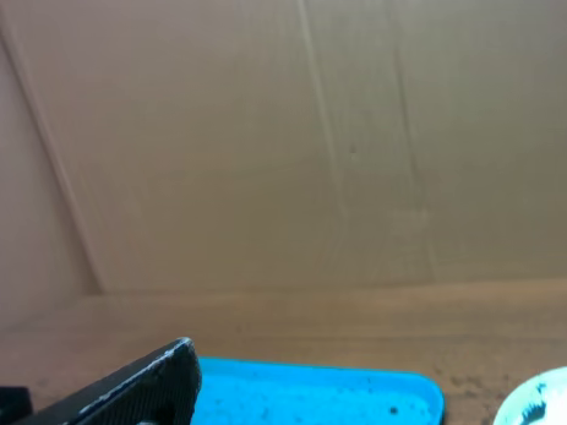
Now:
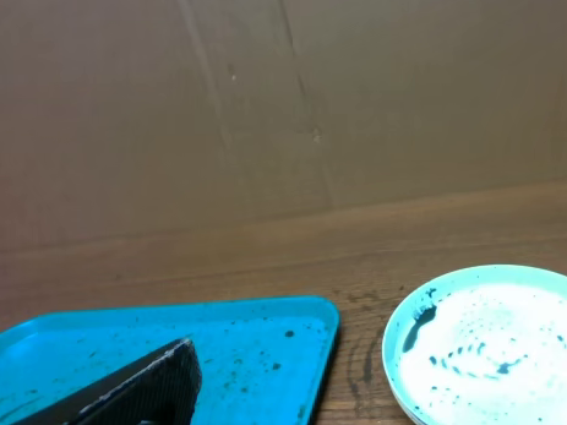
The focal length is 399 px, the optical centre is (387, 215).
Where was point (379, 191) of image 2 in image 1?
[481, 269]
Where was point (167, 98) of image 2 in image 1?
[296, 173]
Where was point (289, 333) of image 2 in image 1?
[393, 410]
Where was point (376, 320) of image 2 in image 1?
[481, 409]
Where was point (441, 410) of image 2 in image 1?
out of view
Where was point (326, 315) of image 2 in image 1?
[430, 396]
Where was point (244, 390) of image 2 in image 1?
out of view
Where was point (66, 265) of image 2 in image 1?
[197, 311]
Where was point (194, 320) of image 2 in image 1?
[304, 382]
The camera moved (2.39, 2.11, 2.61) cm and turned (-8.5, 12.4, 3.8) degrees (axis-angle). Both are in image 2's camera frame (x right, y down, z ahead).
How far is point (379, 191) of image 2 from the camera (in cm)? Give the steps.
In image 1: (481, 269)
Lens distortion: small
With the camera's turn undone = (481, 269) rotated by (8.5, -12.4, -3.8) degrees = (394, 205)
Disparity in x = 394 - 379 = 15 px
Pixels from centre = 394 - 387 = 7 px
Depth = (focal length * move right - pixels from centre * move ahead) / disparity = (399 * 2.39 - 7 * 2.61) / 15 = (953.61 - 18.27) / 15 = 935.34 / 15 = 62.4 cm
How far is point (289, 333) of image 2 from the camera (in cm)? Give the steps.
In image 1: (393, 410)
Lens distortion: small
With the camera's turn undone = (393, 410) rotated by (8.5, -12.4, -3.8) degrees = (318, 346)
Disparity in x = 318 - 289 = 29 px
Pixels from centre = 318 - 387 = -69 px
Depth = (focal length * move right - pixels from centre * move ahead) / disparity = (399 * 2.39 - (-69) * 2.61) / 29 = (953.61 - (-180.09)) / 29 = 1133.7 / 29 = 39.1 cm
